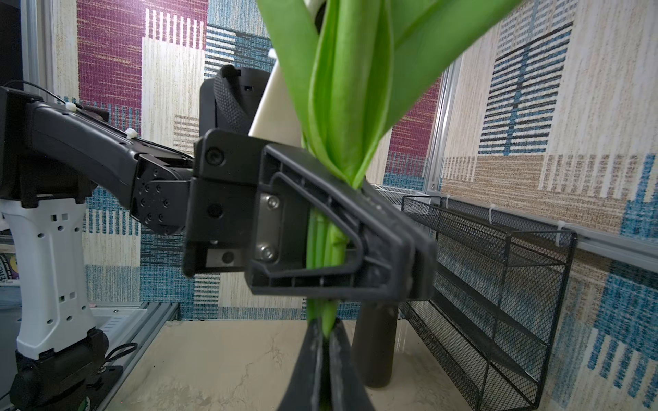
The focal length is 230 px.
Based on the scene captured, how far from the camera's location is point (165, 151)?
0.801 ft

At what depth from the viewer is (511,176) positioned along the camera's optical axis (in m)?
0.502

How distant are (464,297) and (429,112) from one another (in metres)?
0.506

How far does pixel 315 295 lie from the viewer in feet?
0.254

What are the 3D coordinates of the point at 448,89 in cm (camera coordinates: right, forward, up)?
(36.9, 69.3, 31.8)

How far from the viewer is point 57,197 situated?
0.294m

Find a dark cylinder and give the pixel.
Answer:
(374, 341)

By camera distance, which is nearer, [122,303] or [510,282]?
[510,282]

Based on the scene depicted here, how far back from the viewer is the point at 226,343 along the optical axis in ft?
1.839

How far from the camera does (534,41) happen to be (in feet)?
1.538

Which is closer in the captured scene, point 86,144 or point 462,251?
point 86,144

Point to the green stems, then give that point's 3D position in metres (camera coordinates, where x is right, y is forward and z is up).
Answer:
(326,245), at (0.000, 0.083, -0.014)

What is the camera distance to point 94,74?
0.549m

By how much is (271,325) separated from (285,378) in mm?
168

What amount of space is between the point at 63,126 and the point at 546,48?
75.7cm

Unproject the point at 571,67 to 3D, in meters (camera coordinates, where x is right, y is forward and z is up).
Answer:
(0.431, 0.405, 0.222)

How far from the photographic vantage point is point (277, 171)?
95 millimetres

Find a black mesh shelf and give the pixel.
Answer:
[499, 284]

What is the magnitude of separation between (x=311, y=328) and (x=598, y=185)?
20.49 inches

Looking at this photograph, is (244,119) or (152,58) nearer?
(244,119)
